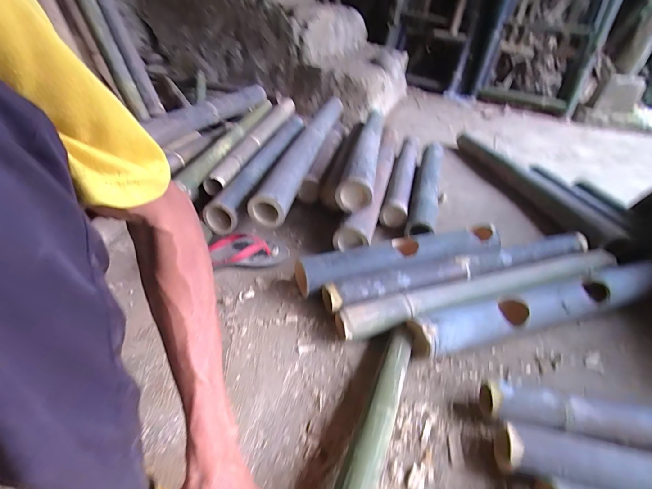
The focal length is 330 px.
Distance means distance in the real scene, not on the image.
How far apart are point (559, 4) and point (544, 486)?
1872 mm

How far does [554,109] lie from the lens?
159.0cm

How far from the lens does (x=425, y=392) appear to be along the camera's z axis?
514 millimetres

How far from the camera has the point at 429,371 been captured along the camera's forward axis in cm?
54.6

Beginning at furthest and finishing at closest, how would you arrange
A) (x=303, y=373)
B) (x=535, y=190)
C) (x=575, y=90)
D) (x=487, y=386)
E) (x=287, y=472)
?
(x=575, y=90)
(x=535, y=190)
(x=303, y=373)
(x=487, y=386)
(x=287, y=472)

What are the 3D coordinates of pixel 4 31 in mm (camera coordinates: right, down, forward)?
(-127, -84, 130)

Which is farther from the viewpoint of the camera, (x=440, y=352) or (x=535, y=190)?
(x=535, y=190)

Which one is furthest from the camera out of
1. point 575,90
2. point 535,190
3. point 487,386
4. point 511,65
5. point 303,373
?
point 511,65

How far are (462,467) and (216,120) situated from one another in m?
1.20

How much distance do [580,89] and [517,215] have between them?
106.0 cm

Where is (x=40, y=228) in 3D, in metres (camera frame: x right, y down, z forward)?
(-0.116, -0.007, 0.135)

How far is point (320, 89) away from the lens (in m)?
1.56

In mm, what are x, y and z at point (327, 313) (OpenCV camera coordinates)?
(2, 129, 621)

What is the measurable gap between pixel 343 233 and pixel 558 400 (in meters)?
0.45

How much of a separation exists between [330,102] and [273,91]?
15.83 inches

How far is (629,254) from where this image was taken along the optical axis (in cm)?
68.4

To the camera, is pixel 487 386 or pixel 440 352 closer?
pixel 487 386

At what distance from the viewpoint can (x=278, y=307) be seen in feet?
2.08

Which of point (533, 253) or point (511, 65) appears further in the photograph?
point (511, 65)

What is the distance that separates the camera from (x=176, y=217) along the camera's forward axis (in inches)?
12.07

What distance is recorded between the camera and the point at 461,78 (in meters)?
1.75

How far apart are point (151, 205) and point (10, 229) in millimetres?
159

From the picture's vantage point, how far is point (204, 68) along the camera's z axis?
1723mm
